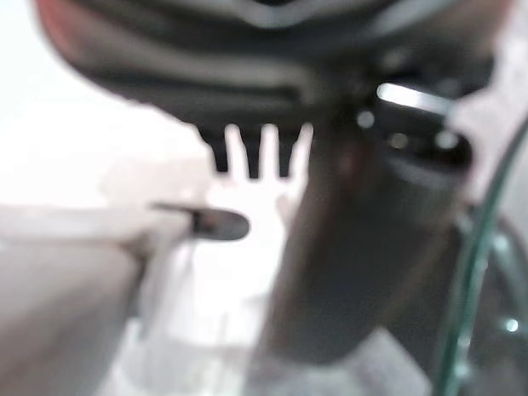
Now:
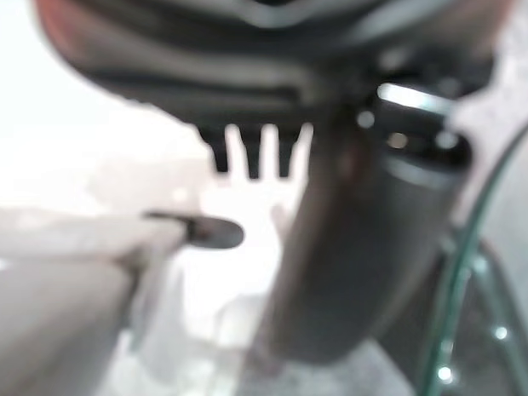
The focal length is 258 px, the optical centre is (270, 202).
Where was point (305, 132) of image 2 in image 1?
on the gripper
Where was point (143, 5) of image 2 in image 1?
on the gripper
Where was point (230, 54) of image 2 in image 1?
on the gripper
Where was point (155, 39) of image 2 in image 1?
on the gripper
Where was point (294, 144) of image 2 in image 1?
on the gripper
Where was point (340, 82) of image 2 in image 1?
on the gripper
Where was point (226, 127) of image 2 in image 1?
on the gripper
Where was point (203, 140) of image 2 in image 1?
on the gripper
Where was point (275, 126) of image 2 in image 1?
on the gripper
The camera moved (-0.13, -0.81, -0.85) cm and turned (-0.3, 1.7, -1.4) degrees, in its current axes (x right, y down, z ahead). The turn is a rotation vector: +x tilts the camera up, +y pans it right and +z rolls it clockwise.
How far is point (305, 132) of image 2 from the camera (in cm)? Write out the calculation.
Same point in image 1: it moves with the camera, so can't triangulate
Depth ≈ 6.7 cm
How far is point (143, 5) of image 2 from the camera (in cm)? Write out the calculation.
Same point in image 1: it moves with the camera, so can't triangulate
Depth ≈ 4.1 cm
